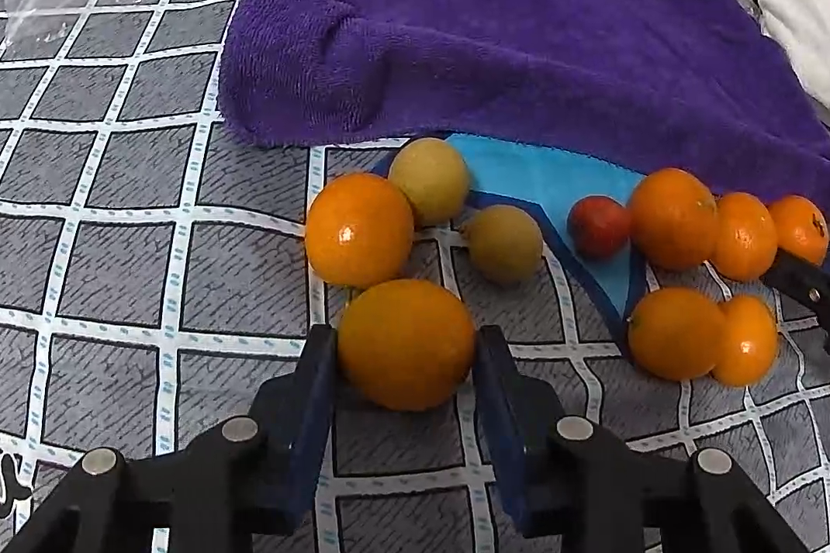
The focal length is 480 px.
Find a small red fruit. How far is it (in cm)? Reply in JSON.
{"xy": [599, 226], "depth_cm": 15.6}
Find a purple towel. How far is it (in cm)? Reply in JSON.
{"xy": [489, 21], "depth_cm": 23.0}
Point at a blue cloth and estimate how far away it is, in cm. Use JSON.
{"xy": [537, 174], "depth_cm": 18.3}
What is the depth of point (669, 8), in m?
0.311
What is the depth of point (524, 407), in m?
0.083
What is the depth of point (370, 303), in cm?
11.3
